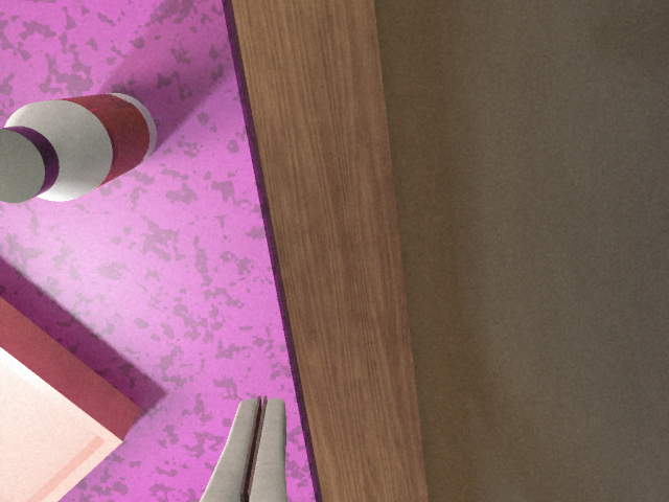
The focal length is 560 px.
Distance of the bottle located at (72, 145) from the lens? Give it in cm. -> It's about 24.8cm away.
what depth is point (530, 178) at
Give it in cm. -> It's 35.2cm away.
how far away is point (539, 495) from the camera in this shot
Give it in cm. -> Roughly 43.1cm.
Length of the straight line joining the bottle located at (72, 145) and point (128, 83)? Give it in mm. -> Close to 108mm.
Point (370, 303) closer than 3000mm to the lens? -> Yes.
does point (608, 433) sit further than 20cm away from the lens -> Yes.
